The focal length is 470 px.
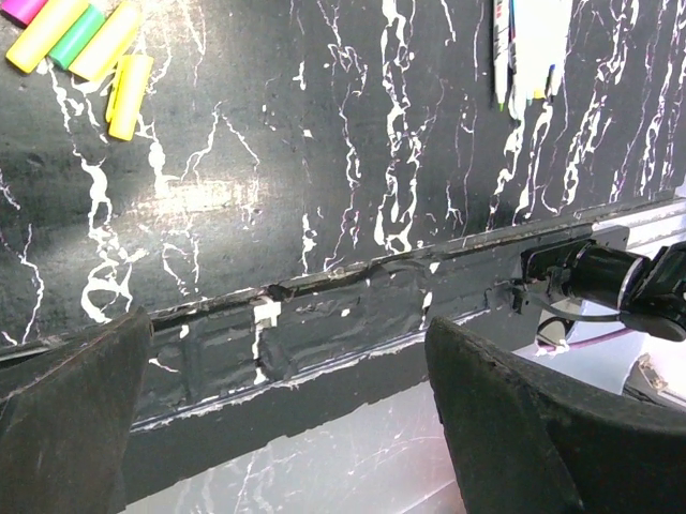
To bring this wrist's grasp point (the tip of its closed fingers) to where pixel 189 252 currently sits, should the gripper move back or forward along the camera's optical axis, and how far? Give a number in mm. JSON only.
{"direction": "forward", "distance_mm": 120}

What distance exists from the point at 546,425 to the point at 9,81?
0.241 m

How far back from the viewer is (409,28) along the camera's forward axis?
321mm

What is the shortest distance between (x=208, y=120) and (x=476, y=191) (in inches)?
9.69

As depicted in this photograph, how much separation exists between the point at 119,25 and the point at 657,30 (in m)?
0.537

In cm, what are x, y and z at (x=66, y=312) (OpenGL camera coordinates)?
(-14.9, -3.0, -23.4)

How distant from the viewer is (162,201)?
250 mm

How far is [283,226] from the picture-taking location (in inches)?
11.96

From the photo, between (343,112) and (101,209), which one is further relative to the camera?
(343,112)

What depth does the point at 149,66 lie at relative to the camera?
220 mm

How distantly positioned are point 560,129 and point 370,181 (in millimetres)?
230

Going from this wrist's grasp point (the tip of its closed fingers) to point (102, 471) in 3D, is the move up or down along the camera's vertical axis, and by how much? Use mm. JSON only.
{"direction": "down", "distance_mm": 32}

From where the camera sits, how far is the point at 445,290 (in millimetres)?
429

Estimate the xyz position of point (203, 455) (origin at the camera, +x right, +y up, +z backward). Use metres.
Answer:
(-0.098, -0.140, -0.315)

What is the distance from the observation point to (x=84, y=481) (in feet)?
0.315

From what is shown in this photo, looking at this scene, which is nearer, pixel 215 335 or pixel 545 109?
pixel 215 335

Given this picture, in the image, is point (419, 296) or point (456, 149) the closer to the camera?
point (456, 149)

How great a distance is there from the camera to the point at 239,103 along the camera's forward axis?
0.262 metres

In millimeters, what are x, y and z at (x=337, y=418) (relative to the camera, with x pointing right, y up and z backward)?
(-5, -135, -388)

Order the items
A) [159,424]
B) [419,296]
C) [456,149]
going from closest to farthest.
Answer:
[159,424] < [456,149] < [419,296]

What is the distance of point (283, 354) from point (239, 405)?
47 mm

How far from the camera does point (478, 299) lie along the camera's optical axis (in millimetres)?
462

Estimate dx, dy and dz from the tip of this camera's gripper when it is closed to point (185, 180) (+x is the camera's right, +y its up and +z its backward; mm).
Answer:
(-70, 64, -107)

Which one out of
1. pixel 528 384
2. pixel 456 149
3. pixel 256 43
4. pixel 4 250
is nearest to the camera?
pixel 528 384

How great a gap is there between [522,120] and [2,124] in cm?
38.9

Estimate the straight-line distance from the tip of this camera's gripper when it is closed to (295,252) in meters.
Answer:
0.170

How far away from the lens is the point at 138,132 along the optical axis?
0.233m
